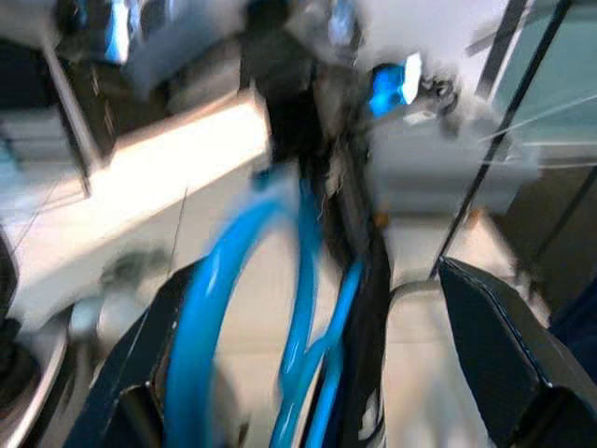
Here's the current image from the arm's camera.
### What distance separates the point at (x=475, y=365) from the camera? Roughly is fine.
3 in.

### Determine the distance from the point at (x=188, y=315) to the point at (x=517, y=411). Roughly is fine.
3 in.

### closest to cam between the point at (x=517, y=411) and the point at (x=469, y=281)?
The point at (x=517, y=411).

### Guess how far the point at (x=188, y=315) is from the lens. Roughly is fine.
3 in.

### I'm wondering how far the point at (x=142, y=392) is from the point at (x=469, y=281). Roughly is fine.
3 in.

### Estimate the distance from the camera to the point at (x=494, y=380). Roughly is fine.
3 in.

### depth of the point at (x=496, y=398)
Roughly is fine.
3 in.

